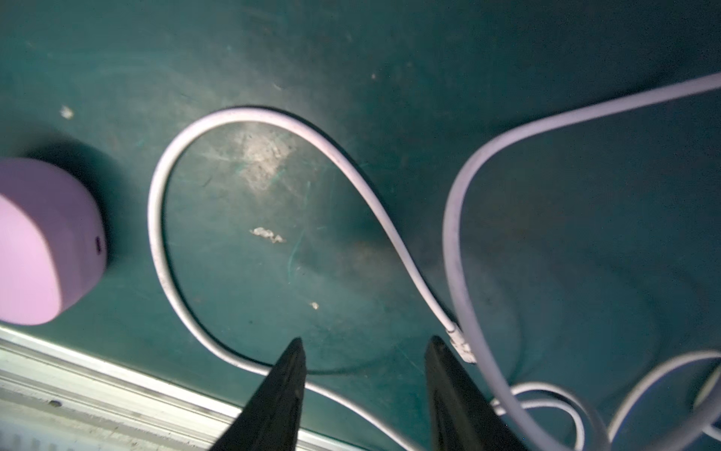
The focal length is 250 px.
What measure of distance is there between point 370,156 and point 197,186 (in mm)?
71

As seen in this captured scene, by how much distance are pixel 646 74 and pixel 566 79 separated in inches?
1.09

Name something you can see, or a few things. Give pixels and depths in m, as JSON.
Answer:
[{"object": "small port", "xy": [98, 245], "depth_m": 0.105}]

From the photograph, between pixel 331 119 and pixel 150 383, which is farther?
pixel 150 383

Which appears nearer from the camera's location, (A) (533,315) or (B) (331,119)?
(B) (331,119)

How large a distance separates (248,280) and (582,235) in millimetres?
155

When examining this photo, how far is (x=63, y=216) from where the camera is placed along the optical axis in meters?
0.089

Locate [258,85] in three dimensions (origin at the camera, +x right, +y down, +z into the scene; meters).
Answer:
(-0.035, -0.040, 0.087)

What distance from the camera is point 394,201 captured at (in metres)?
0.106

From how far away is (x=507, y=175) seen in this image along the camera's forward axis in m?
0.102

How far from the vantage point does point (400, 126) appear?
94 millimetres

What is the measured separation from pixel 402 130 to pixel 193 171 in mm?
83

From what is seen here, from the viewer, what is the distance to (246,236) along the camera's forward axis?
0.366 ft

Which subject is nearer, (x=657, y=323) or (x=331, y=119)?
(x=331, y=119)

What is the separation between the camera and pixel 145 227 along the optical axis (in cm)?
10.9

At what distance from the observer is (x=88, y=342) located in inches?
5.40

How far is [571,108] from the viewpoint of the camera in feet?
0.302

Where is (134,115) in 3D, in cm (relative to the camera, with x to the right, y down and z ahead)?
(-8.1, -3.2, 9.1)
